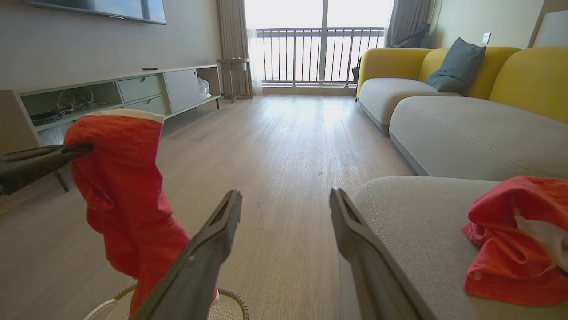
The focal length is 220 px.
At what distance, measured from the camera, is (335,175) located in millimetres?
1178

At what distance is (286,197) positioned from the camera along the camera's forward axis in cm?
101.1

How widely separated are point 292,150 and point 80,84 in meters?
1.222

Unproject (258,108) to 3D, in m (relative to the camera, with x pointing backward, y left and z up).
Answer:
(-2.649, 0.303, 0.614)

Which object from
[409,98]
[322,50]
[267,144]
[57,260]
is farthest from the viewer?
[322,50]

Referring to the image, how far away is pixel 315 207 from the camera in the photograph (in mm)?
942

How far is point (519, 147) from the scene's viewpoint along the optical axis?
1.988 feet

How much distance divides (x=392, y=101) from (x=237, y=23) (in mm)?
2539

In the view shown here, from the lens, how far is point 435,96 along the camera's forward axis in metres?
1.304

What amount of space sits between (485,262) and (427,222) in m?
0.103

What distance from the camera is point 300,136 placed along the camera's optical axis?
1.738m

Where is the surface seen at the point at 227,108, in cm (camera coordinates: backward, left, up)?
(-268.3, 67.7, 62.7)

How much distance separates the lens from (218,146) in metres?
1.594

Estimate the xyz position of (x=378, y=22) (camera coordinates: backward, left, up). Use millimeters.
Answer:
(-2965, -1316, 1885)

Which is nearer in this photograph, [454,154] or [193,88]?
[454,154]

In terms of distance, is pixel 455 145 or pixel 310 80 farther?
pixel 310 80

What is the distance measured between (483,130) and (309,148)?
931mm

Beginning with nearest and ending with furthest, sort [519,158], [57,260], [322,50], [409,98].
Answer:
[519,158] → [57,260] → [409,98] → [322,50]

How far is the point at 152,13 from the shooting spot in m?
1.827

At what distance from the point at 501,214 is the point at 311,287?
51.2cm

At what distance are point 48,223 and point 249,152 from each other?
101.7 centimetres

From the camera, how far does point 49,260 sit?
0.704 m
